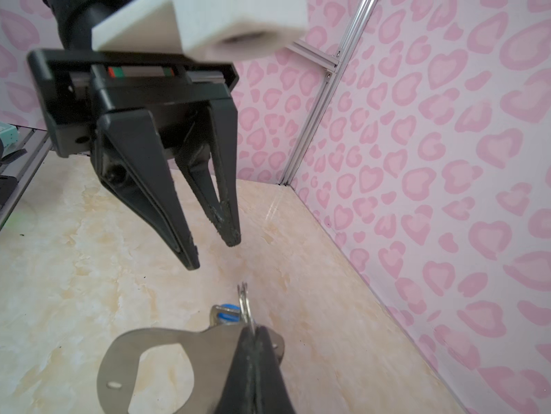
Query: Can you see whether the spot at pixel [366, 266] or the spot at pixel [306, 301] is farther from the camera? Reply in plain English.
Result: In this photo, of the spot at pixel [366, 266] and the spot at pixel [306, 301], the more distant one is the spot at pixel [366, 266].
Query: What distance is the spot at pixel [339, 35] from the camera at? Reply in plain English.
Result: In camera coordinates, the spot at pixel [339, 35] has a depth of 28.7 inches.
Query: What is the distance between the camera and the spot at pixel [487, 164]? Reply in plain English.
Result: Along the camera's viewing axis, the spot at pixel [487, 164] is 18.5 inches out.
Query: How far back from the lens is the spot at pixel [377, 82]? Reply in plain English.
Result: By my estimate, the spot at pixel [377, 82] is 26.3 inches from the camera.
